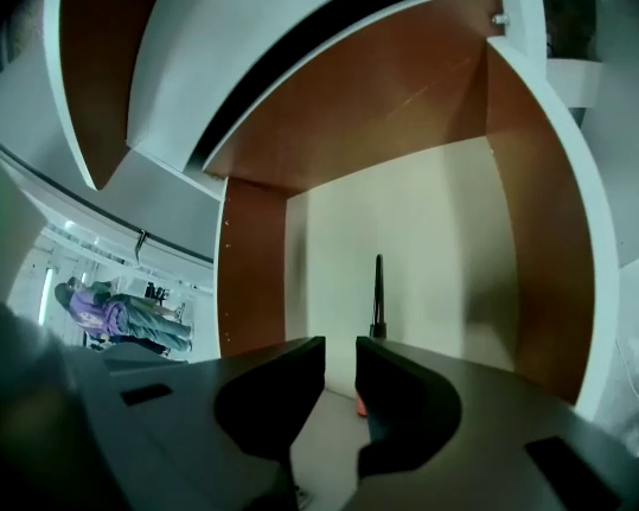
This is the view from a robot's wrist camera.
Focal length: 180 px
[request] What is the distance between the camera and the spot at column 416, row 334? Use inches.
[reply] 6 inches.
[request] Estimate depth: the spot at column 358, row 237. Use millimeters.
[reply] 191 millimeters.
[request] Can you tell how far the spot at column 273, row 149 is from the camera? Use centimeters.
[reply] 17 centimeters.
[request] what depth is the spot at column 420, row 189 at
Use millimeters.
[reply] 150 millimeters.
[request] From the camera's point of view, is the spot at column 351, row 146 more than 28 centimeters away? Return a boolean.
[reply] False
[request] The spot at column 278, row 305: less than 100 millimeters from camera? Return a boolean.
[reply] False
